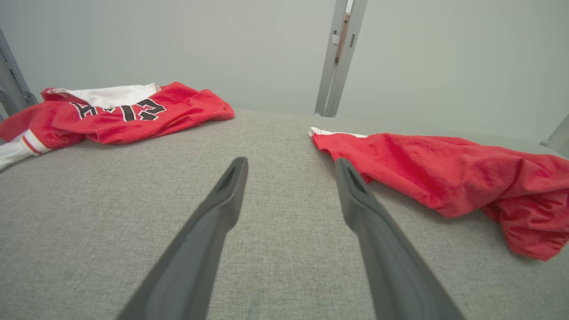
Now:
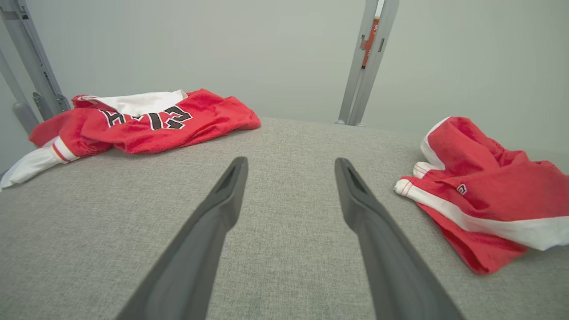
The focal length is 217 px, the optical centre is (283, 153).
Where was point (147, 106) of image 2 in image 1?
[119, 98]
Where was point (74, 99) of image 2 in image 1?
[44, 93]
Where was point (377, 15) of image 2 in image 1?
[347, 11]
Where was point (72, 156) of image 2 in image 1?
[43, 148]
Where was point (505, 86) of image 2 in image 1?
[466, 79]
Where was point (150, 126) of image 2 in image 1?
[123, 118]
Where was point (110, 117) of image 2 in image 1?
[81, 109]
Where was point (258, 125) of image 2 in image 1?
[232, 116]
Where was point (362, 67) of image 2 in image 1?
[336, 61]
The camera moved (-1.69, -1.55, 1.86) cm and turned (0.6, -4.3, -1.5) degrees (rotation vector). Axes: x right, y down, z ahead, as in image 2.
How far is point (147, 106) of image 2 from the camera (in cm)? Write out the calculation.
Same point in image 1: (119, 98)
Lens distortion: small
Corrected for the turn = (119, 98) rotated by (-0.6, 4.3, 1.5) degrees = (145, 99)
Shift in y = 99 − 106 = -7 px, too small to triangulate
Depth ≈ 36.8 cm
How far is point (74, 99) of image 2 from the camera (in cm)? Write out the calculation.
Same point in image 1: (44, 93)
Lens distortion: too large to triangulate
Depth ≈ 31.4 cm
